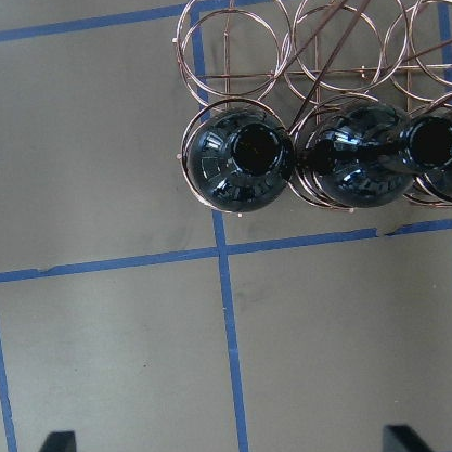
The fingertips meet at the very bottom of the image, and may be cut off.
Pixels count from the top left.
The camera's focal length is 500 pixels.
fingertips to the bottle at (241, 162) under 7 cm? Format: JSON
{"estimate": false}
